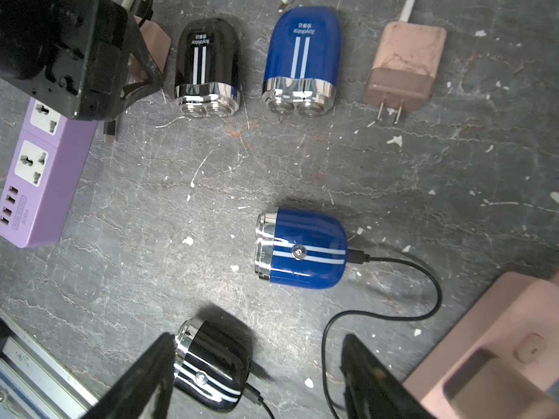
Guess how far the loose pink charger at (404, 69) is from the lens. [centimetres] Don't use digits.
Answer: Seventeen centimetres.
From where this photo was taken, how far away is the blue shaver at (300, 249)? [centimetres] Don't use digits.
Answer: Seventeen centimetres.
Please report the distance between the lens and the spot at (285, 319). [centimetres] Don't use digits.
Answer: Twenty-one centimetres.
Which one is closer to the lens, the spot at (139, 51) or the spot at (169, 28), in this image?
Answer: The spot at (139, 51).
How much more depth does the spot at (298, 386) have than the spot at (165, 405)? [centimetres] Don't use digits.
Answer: Thirteen centimetres.
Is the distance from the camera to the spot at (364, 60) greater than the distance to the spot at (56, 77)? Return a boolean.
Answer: True
